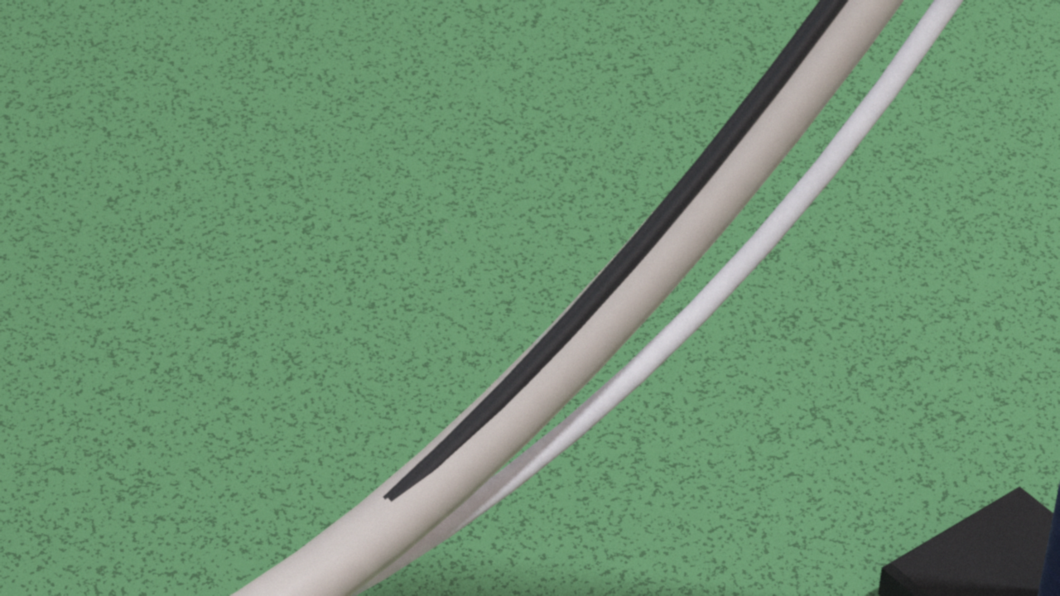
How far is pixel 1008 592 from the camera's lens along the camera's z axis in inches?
32.56

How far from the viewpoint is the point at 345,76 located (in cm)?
103.0

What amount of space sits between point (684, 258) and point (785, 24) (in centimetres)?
47.6

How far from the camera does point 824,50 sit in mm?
592

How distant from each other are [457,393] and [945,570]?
16.6 cm

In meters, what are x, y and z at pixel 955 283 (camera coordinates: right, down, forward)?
(0.138, -0.005, 0.951)

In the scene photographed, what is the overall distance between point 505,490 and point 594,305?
45 mm

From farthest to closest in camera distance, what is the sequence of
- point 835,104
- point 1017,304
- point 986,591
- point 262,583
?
1. point 835,104
2. point 1017,304
3. point 986,591
4. point 262,583

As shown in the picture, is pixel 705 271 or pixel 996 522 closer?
pixel 996 522

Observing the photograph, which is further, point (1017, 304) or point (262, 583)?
point (1017, 304)

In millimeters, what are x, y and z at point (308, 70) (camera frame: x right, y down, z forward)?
(-78, -80, 1032)

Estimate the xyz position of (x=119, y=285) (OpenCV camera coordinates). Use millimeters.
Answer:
(-132, -4, 943)

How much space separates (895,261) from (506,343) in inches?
5.29

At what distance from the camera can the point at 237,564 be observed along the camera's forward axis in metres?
0.850

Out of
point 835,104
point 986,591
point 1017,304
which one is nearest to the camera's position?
point 986,591

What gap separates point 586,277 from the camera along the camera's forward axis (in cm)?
95.0

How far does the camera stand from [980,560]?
2.744 ft

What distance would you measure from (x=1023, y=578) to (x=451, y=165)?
0.866 ft

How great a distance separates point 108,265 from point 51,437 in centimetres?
8.2

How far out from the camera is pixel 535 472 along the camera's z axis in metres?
0.611

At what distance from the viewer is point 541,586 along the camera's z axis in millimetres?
846

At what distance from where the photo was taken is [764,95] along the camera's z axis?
591 mm
